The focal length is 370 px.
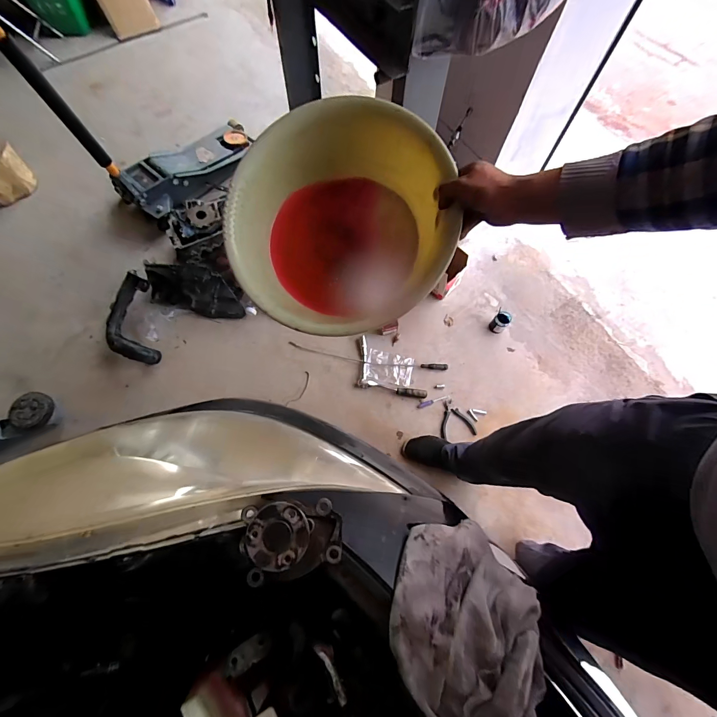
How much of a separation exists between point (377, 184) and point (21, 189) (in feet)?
5.71

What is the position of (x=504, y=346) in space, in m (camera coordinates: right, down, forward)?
(0.556, -0.046, 1.398)

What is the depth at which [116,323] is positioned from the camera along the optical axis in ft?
4.20

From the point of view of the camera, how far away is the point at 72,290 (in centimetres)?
140.3

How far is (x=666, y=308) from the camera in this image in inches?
66.37

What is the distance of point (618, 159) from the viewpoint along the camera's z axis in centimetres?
39.9

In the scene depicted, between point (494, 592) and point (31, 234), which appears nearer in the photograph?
point (494, 592)

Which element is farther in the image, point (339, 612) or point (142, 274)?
point (142, 274)

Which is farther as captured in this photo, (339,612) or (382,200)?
(382,200)

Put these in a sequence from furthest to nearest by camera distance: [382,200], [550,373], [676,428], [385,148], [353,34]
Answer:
[550,373] → [353,34] → [382,200] → [385,148] → [676,428]

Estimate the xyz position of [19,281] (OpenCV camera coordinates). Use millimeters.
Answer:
(-1306, -296, 1414)

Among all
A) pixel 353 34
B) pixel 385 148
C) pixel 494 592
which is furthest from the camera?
pixel 353 34

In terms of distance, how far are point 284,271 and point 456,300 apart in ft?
3.15

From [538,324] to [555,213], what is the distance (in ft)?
3.55

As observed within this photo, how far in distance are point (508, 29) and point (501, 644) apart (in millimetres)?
925

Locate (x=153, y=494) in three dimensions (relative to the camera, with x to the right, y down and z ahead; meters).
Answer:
(-0.219, 0.145, 0.392)

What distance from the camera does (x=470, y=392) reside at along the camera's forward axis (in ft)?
4.35

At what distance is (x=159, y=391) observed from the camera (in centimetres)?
125.4

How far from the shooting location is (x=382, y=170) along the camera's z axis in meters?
0.65

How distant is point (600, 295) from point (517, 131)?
0.79 metres

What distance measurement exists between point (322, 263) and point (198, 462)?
1.287 ft

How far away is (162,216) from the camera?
1468 millimetres

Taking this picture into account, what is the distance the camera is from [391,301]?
68.5cm
